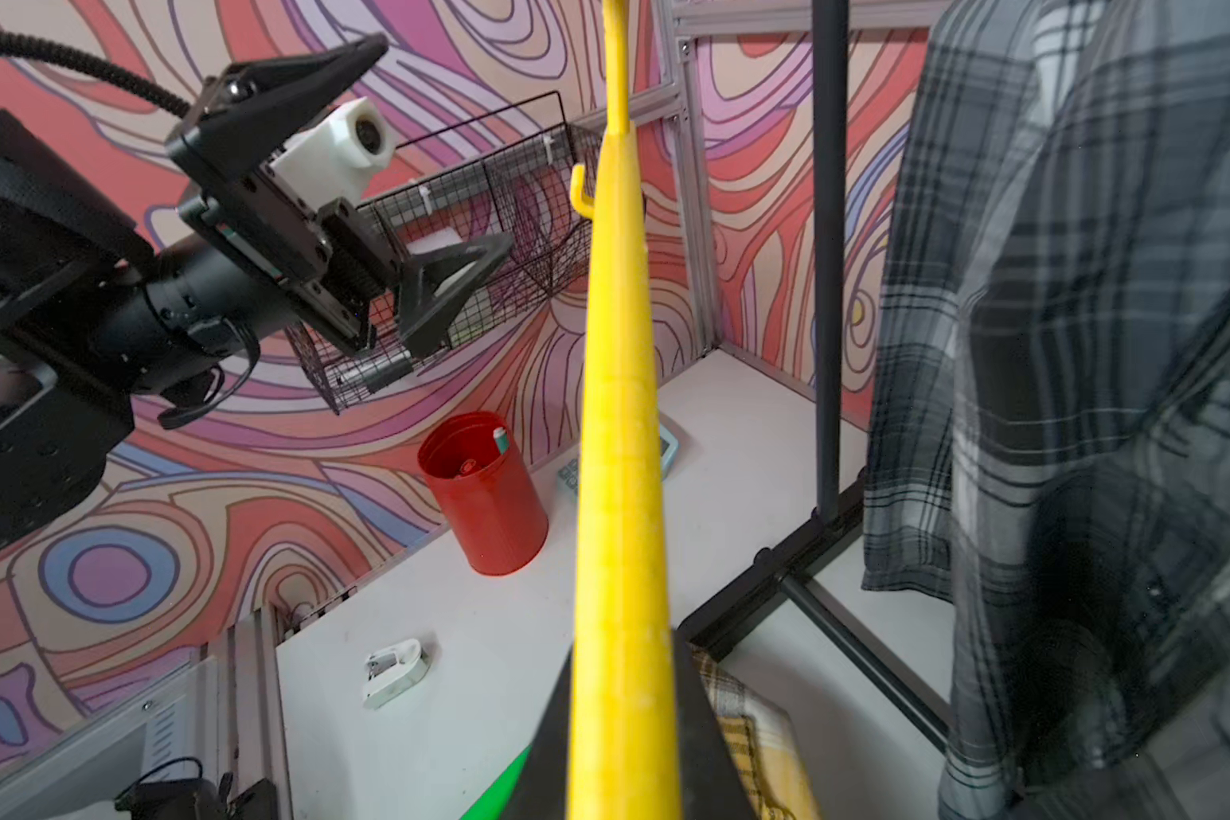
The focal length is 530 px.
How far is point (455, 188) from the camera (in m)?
0.593
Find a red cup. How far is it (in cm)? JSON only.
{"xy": [493, 510], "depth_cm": 58.3}
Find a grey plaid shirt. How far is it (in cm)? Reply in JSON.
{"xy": [1146, 467], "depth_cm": 22.2}
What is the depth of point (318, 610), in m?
0.665
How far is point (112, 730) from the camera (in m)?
0.574
